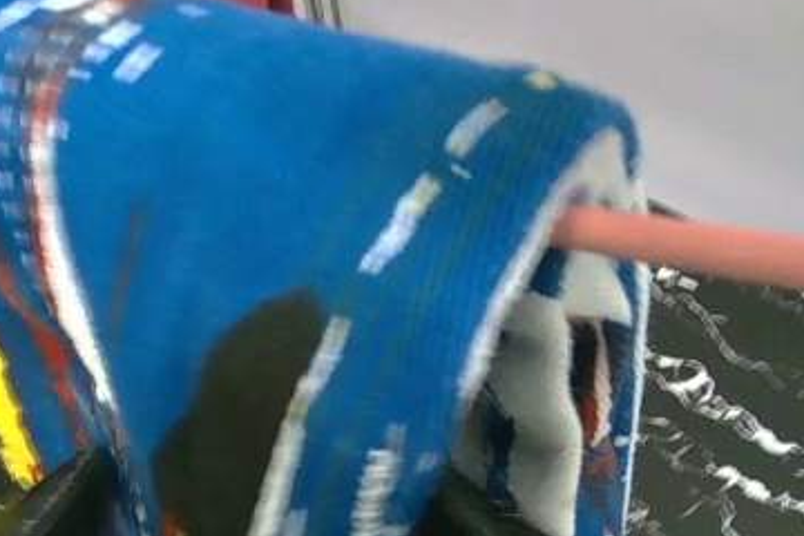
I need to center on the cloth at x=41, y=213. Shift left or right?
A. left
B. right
A
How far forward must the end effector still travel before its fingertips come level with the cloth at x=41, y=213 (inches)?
0.3 inches.
